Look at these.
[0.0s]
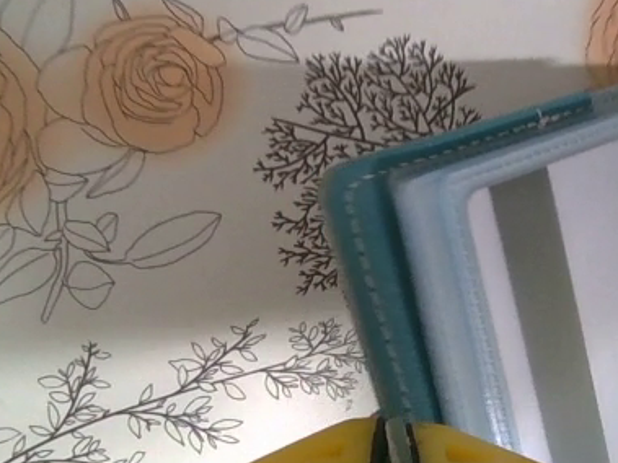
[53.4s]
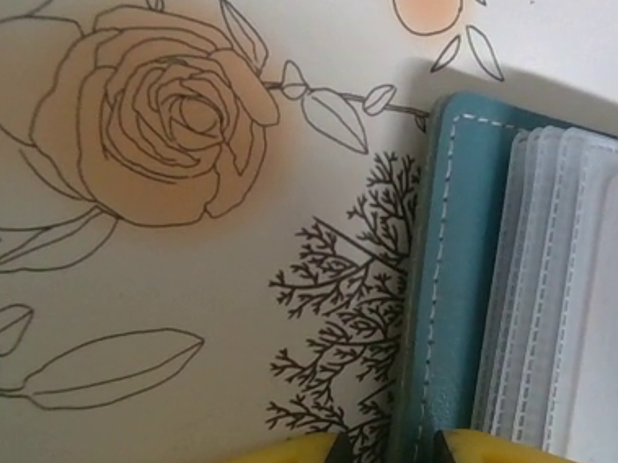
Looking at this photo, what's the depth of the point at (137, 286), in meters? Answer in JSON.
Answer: {"answer_m": 0.080}
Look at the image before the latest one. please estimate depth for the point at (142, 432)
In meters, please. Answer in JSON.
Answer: {"answer_m": 0.138}
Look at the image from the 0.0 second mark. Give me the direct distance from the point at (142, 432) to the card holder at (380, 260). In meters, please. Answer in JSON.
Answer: {"answer_m": 0.069}
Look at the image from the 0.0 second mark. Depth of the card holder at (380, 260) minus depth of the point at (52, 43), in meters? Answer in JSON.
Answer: {"answer_m": -0.021}
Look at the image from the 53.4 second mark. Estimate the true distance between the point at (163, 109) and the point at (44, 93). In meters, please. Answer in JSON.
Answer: {"answer_m": 0.013}
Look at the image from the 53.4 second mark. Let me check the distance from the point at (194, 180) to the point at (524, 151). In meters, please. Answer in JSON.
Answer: {"answer_m": 0.047}
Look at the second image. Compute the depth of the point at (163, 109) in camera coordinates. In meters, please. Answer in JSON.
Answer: {"answer_m": 0.079}
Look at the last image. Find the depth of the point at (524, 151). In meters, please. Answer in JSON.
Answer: {"answer_m": 0.090}
